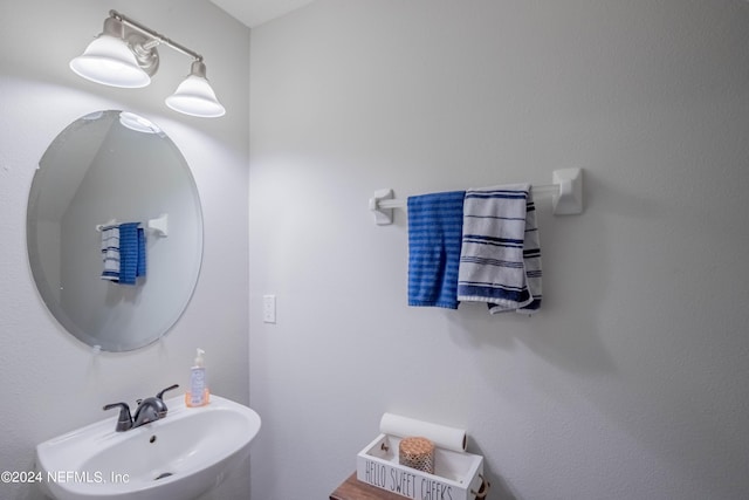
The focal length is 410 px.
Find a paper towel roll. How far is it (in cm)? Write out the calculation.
Pixel: (424, 431)
Endpoints: (379, 420), (465, 442)
Apparent span = sqrt((465 - 379)^2 + (442 - 420)^2) = 89 px
Actual span ≈ 26.1 cm
Distance = focal length * actual span / apparent span = 410 * 26.1 / 89 = 120.2 cm
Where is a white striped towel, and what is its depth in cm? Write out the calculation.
Pixel: (500, 250)
Endpoints: (497, 186), (502, 312)
Apparent span = sqrt((502 - 497)^2 + (312 - 186)^2) = 126 px
Actual span ≈ 32.6 cm
Distance = focal length * actual span / apparent span = 410 * 32.6 / 126 = 106.1 cm
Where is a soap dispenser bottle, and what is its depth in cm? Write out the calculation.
Pixel: (198, 383)
Endpoints: (196, 405), (200, 349)
Apparent span = sqrt((200 - 196)^2 + (405 - 349)^2) = 56 px
Actual span ≈ 19.0 cm
Distance = focal length * actual span / apparent span = 410 * 19.0 / 56 = 139.1 cm
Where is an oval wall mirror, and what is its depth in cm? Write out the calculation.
Pixel: (115, 227)
Endpoints: (110, 110), (122, 349)
Apparent span = sqrt((122 - 110)^2 + (349 - 110)^2) = 239 px
Actual span ≈ 74.7 cm
Distance = focal length * actual span / apparent span = 410 * 74.7 / 239 = 128.1 cm
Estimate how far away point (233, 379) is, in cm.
162.6
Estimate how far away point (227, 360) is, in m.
1.61
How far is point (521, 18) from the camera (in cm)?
118.1
